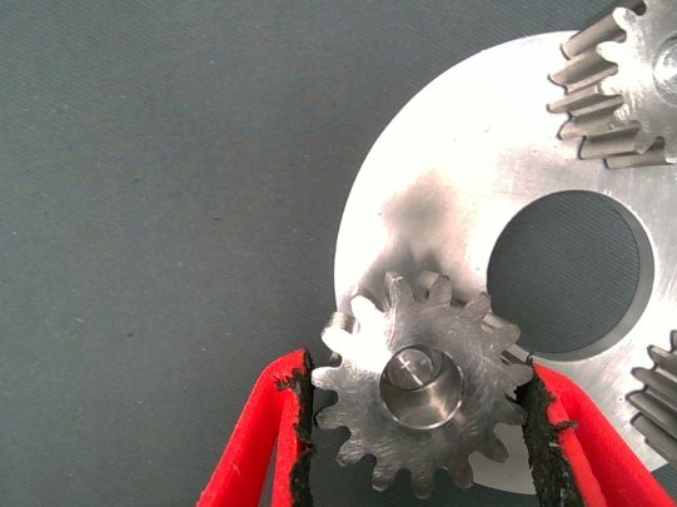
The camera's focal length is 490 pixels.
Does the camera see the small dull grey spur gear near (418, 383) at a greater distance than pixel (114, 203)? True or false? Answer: false
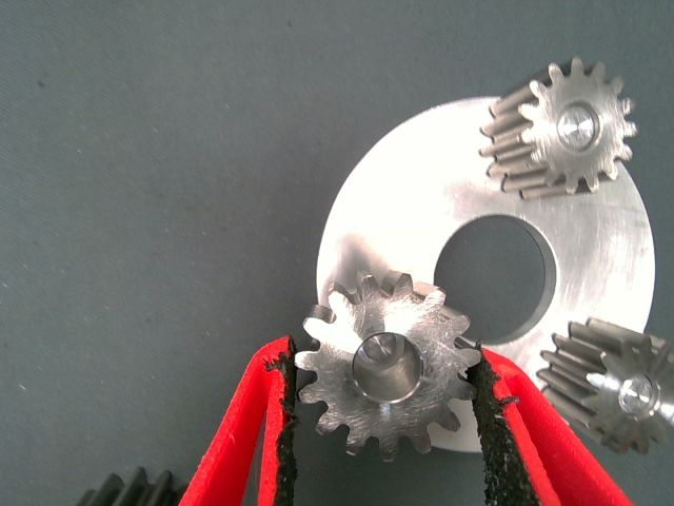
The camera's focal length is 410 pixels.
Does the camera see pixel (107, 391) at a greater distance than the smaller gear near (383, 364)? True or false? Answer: true
